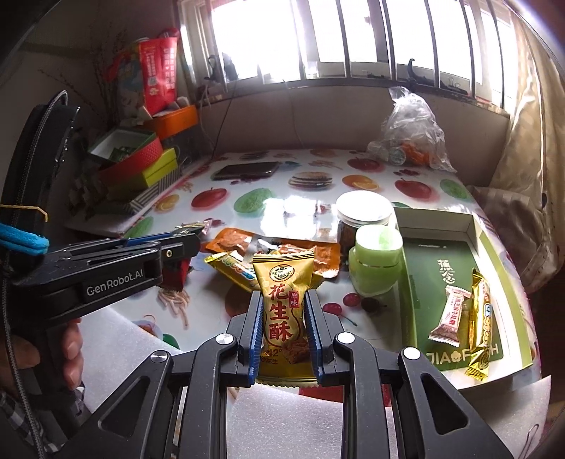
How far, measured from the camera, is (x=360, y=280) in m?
0.208

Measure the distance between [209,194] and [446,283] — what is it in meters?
0.474

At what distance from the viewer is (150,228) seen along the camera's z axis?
0.396 meters

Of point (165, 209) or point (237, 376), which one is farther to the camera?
point (165, 209)

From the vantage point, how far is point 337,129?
58.7 cm

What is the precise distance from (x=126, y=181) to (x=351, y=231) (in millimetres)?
633

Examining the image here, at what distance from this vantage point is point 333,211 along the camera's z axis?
349 millimetres

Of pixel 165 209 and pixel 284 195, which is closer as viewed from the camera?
pixel 284 195

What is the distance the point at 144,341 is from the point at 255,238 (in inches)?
8.04

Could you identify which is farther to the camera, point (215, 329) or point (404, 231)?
point (404, 231)

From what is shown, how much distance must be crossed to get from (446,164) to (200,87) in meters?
0.836

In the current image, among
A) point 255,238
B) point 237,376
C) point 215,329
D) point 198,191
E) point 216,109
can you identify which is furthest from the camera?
point 216,109

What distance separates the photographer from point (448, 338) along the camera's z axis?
146 mm

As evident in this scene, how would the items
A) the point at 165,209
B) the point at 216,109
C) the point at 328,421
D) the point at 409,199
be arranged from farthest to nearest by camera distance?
the point at 216,109 → the point at 165,209 → the point at 409,199 → the point at 328,421

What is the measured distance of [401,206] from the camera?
13.20 inches

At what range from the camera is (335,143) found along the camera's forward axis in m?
0.613

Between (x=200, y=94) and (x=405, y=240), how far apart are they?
812mm

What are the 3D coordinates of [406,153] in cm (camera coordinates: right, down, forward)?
(31.3, -21.7, 44.6)

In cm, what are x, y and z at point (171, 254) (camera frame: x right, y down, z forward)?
(-7.6, 1.0, 13.7)

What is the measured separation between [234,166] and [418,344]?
567 mm

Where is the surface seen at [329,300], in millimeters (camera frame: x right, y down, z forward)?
(51, 65, 223)

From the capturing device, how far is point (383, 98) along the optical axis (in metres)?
0.480

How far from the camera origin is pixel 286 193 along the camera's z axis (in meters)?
0.415
